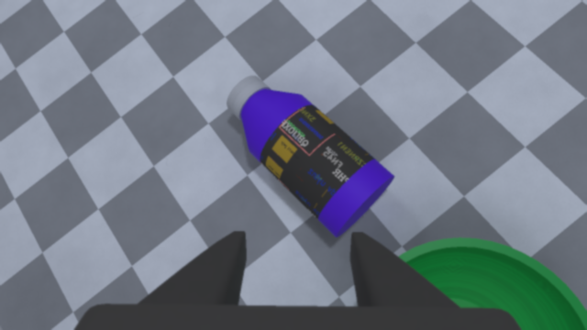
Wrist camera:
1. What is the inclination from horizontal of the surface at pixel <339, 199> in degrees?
22°
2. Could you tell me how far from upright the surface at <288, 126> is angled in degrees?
88°
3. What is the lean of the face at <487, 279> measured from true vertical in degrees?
45°
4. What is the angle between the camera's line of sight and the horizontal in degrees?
73°
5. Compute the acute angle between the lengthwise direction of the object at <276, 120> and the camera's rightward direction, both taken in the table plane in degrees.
46°
